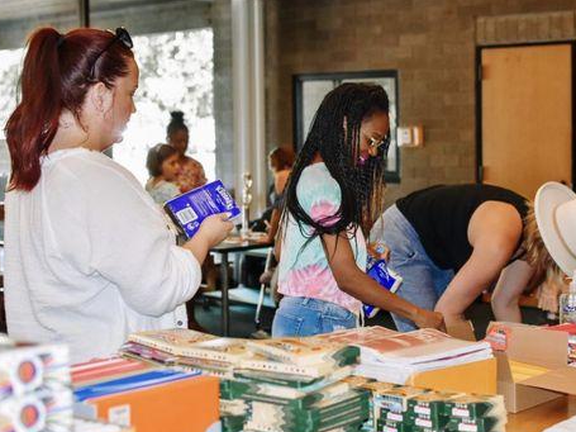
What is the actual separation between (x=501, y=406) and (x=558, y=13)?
7.61 meters

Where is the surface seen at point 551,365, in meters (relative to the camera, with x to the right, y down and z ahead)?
(0.66, 0.38, 2.67)

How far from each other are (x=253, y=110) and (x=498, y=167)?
106 inches

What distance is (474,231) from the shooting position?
128 inches

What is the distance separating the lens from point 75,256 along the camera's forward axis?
6.54ft

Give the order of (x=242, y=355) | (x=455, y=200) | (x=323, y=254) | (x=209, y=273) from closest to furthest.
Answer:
(x=242, y=355) → (x=323, y=254) → (x=455, y=200) → (x=209, y=273)

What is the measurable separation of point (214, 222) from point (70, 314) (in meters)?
0.37

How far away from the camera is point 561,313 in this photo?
10.4ft

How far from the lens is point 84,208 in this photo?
6.45 feet

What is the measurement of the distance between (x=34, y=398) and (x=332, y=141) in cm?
174

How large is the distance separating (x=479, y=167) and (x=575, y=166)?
92 centimetres

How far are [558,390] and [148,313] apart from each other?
3.13 ft

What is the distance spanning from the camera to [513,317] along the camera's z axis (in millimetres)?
3518

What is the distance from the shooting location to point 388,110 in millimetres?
2904

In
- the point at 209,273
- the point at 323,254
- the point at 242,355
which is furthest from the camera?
the point at 209,273

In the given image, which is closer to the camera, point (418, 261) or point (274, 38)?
point (418, 261)

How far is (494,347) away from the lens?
2764mm

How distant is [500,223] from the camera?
126 inches

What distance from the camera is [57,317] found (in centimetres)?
208

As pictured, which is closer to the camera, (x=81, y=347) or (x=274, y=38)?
(x=81, y=347)

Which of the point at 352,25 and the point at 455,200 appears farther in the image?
the point at 352,25

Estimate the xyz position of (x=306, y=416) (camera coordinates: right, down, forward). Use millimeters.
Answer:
(29, 310, 1645)

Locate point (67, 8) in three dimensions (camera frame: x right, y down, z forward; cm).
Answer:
(-193, -182, 944)
